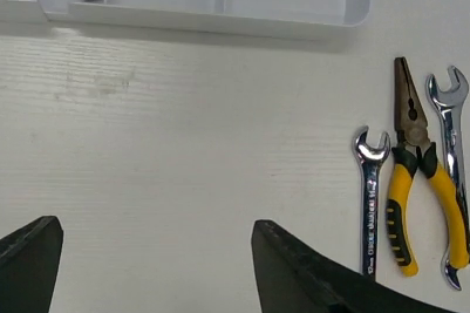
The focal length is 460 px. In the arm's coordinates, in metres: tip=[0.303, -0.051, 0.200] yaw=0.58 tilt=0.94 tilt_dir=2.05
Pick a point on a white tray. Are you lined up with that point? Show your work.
White tray: at (295, 5)
Where the gripper would land if lowered straight down: (135, 212)
Gap right in the picture ≈ 0.118 m
Gap up in the picture ≈ 0.155 m
Picture right, in the arm's axes = (cos(yaw), sin(yaw)) = (cos(0.58), sin(0.58)) = (0.836, 0.548)
Picture up, in the arm's axes = (-sin(yaw), cos(yaw)) = (-0.548, 0.836)
Move = gap right × picture right + gap up × picture up = 0.118 × (0.836, 0.548) + 0.155 × (-0.548, 0.836) = (0.014, 0.194) m
Target = tip + move = (0.303, -0.051) + (0.014, 0.194) = (0.317, 0.143) m
Length of the move = √(0.014² + 0.194²) = 0.195 m
Lined up (within 0.02 m)? 0.195 ≥ 0.02, so no
